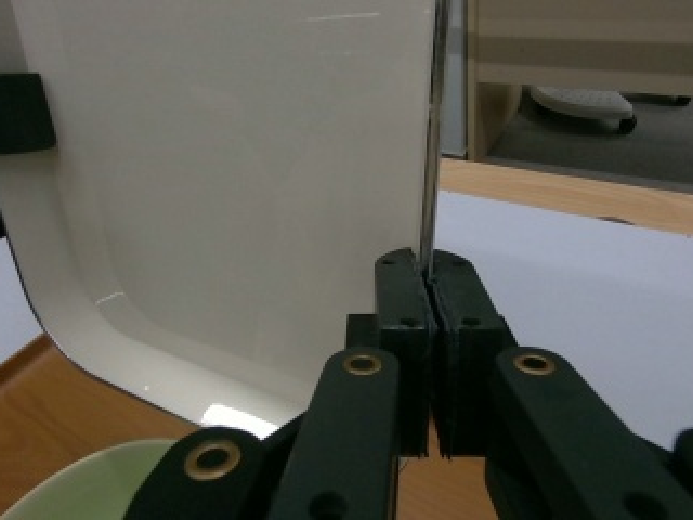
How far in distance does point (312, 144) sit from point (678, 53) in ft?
4.48

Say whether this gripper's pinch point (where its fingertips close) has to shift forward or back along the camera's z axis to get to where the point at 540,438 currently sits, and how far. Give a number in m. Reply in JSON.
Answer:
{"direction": "back", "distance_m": 0.059}

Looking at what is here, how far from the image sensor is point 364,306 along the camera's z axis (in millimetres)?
135

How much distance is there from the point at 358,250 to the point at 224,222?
55 millimetres

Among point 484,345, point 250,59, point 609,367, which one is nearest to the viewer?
point 484,345

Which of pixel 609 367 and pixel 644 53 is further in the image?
pixel 644 53

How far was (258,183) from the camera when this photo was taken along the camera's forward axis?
140 mm

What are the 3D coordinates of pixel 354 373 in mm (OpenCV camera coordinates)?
(1, 16, 66)

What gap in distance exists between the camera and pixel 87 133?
6.86 inches

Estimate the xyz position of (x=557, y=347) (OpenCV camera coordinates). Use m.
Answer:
(0.134, 0.056, 0.288)

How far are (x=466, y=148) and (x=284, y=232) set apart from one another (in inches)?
59.62

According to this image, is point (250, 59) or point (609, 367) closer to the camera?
point (250, 59)

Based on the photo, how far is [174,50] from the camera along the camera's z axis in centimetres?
13.4

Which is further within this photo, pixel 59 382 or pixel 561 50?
pixel 561 50

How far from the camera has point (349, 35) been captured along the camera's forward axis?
0.10 metres

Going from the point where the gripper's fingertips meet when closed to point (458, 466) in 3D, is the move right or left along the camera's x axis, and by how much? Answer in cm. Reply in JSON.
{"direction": "right", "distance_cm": 4.2}

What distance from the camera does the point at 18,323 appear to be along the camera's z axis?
0.40 m

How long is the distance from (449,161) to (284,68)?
1.442ft

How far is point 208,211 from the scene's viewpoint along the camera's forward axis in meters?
0.16

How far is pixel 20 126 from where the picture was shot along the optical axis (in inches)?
5.82

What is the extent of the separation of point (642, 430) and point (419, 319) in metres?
0.23

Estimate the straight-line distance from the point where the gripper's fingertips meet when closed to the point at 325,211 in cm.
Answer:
3.4

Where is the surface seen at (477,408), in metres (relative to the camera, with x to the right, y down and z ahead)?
(0.022, 0.025, 0.077)

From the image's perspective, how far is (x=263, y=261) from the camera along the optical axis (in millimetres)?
156

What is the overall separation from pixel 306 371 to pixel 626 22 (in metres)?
1.34

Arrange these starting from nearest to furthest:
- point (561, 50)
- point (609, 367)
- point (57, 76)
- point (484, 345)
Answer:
point (484, 345) < point (57, 76) < point (609, 367) < point (561, 50)

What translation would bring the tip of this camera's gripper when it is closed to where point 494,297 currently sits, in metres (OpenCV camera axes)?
(0.090, 0.021, 0.218)
